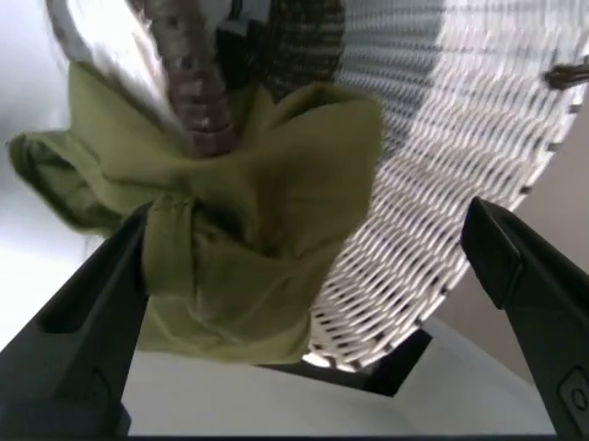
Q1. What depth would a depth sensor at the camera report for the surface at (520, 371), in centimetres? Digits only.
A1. 70.3

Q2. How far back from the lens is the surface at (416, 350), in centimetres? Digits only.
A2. 100.7

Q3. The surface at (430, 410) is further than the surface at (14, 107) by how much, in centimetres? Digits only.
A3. 44.3

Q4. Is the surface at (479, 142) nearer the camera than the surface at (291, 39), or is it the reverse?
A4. surface at (479, 142)

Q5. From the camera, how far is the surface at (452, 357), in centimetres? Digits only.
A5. 94.6

